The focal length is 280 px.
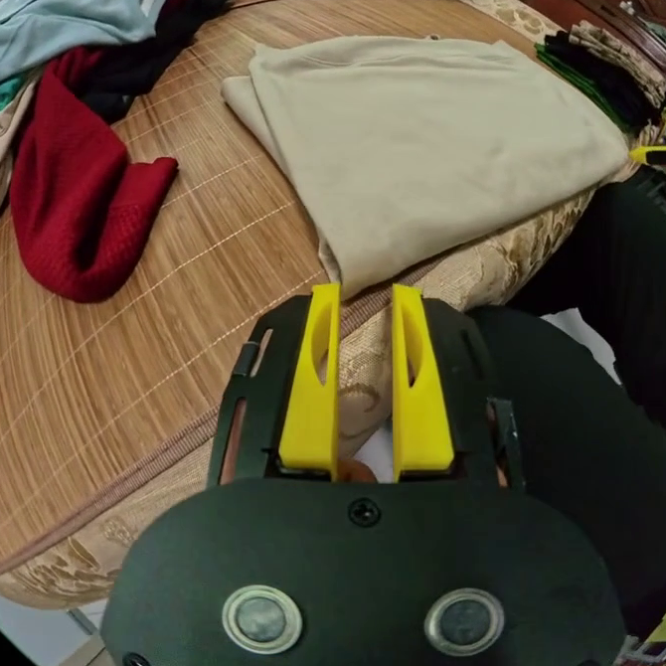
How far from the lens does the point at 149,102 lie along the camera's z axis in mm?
268

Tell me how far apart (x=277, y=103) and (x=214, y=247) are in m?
0.161

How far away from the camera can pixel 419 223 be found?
0.195m

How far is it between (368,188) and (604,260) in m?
0.458

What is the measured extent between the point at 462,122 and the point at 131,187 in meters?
0.361

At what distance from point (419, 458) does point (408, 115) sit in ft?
1.020

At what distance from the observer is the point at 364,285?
202mm

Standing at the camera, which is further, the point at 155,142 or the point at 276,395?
the point at 155,142

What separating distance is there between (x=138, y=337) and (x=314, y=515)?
216 millimetres

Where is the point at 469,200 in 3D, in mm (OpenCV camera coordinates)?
(116, -112, 202)

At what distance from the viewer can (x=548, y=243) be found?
284mm

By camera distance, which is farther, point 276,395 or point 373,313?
point 373,313

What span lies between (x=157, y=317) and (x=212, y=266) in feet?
0.202

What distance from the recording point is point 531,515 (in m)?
0.044

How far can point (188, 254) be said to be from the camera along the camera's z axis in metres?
0.218

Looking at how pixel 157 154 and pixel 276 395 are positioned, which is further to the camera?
pixel 157 154

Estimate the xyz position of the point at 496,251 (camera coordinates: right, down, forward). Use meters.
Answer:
(0.162, -0.077, 0.238)

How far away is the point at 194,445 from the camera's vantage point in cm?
18.5

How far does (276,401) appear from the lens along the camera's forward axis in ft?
0.258

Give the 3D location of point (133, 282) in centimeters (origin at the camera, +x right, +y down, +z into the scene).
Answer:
(-17.6, -3.8, 20.9)

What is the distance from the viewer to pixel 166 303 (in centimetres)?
20.7
